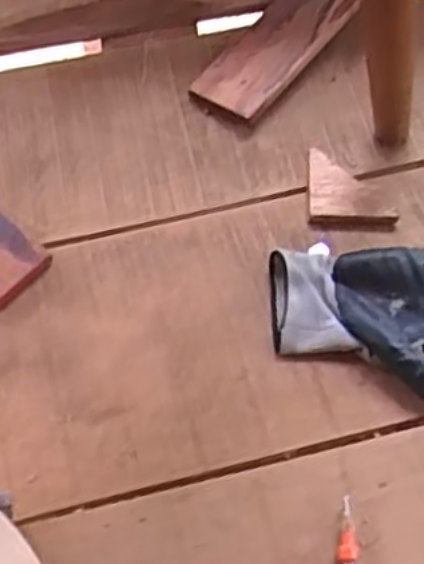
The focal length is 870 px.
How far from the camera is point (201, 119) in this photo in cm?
72.1

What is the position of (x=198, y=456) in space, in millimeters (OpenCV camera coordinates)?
(-9, 116, 599)

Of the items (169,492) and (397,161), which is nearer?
(169,492)

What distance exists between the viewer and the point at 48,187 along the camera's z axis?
2.268ft

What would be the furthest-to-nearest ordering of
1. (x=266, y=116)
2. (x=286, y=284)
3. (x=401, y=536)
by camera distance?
(x=266, y=116) → (x=286, y=284) → (x=401, y=536)

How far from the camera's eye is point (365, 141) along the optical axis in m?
0.708

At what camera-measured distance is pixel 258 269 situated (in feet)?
2.152

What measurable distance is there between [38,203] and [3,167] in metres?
0.047

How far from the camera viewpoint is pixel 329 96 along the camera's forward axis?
0.719m

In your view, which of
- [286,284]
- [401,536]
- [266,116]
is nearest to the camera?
[401,536]

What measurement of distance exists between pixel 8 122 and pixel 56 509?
12.56 inches

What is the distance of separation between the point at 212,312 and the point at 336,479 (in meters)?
0.144

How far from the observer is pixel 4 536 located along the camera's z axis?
0.310 metres

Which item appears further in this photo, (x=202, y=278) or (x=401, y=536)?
(x=202, y=278)

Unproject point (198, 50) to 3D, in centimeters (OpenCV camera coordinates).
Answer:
(-1.2, -20.3, 74.8)

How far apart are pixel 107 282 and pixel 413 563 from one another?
284 millimetres

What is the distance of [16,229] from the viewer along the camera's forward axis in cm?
67.0

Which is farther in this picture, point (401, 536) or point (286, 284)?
point (286, 284)

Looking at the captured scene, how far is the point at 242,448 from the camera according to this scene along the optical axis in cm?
60.1

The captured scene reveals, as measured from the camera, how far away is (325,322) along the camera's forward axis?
0.625m

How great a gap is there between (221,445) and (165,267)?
13.8 cm

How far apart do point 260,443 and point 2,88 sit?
37.1cm

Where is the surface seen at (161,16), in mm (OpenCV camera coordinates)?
(-46, -239, 771)
